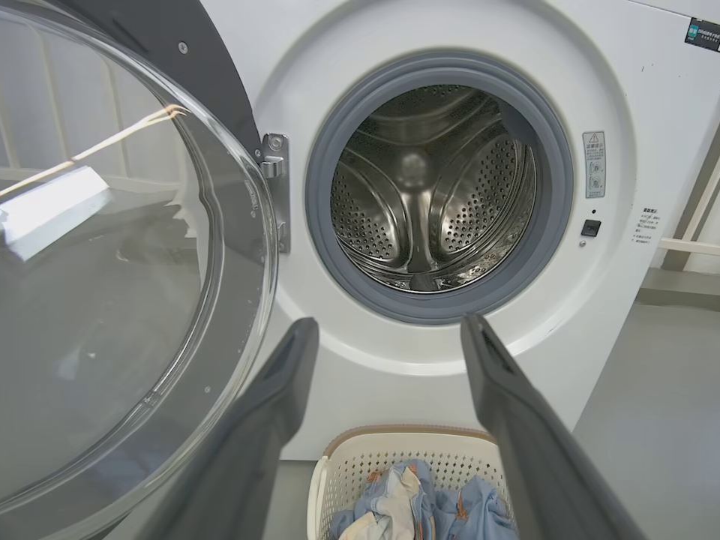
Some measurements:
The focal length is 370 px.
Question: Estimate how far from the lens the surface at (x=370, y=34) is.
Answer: Estimated at 34.8 centimeters.

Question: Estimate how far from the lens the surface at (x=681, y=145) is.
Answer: Estimated at 37.1 centimeters.

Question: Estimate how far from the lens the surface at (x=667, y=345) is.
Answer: Estimated at 99.0 centimeters.

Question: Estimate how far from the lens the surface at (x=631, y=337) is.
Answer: Estimated at 101.6 centimeters.

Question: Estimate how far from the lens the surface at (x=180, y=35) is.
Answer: Estimated at 23.9 centimeters.

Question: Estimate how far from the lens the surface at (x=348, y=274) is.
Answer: Estimated at 46.7 centimeters.

